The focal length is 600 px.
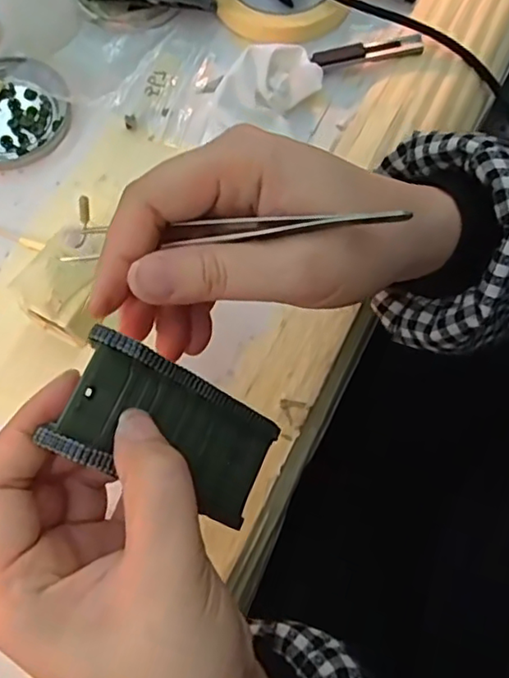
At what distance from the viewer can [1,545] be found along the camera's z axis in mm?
183

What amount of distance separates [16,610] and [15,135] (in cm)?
29.0

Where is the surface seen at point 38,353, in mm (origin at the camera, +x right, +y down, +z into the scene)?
(-118, 7, 324)

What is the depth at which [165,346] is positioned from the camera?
0.770ft

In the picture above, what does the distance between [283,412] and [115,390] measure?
12.7cm

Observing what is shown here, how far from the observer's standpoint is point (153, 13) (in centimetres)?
38.5

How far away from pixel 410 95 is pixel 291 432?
0.21 m

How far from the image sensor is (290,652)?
0.23 m

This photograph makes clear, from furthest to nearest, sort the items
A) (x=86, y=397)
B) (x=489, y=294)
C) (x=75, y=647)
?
(x=489, y=294) → (x=86, y=397) → (x=75, y=647)

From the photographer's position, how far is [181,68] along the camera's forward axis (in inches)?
14.64

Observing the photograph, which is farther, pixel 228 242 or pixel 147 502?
pixel 228 242

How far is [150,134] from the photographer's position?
0.37 meters

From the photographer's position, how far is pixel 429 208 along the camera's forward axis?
228mm

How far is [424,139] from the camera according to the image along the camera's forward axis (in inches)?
10.36

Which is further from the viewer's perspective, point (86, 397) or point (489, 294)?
point (489, 294)

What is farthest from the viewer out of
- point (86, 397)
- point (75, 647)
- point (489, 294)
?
point (489, 294)

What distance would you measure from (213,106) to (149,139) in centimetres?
4.8

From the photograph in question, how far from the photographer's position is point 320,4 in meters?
0.38

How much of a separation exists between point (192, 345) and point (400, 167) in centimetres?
13.0

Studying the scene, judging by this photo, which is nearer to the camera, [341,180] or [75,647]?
[75,647]

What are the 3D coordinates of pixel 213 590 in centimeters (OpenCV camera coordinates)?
(-1.2, 7.6, 18.2)

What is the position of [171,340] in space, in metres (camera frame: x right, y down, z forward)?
(-0.033, 0.000, 0.236)

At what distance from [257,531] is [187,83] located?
272 mm
